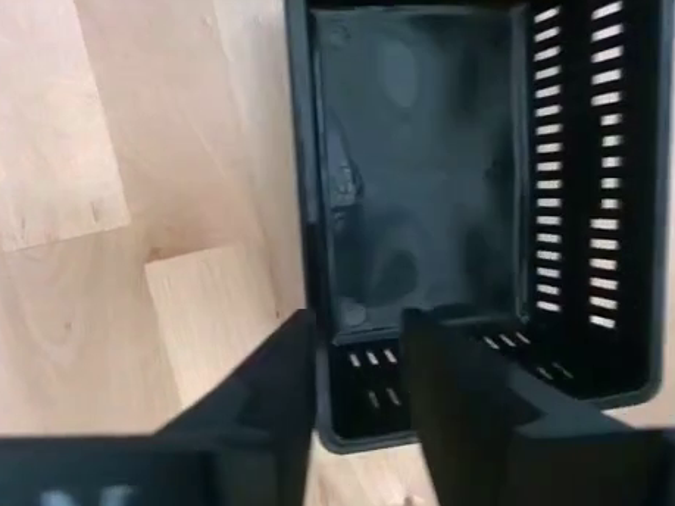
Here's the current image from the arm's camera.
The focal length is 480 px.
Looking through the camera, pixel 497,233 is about 21 centimetres away.
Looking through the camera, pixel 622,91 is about 17 centimetres away.
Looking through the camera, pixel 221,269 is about 19 centimetres away.
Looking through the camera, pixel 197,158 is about 18 centimetres away.
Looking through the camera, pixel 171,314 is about 19 centimetres away.
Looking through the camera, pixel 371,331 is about 20 centimetres away.
